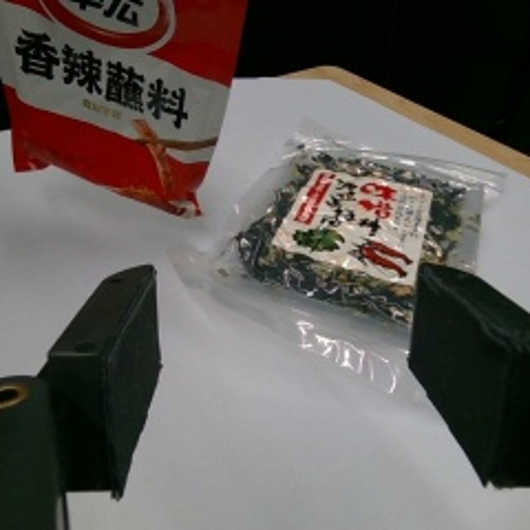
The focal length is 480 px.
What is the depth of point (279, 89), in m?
0.58
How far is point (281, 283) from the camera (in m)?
0.32
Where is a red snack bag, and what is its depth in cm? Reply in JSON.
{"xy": [115, 67], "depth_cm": 26.8}
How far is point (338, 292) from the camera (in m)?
0.31
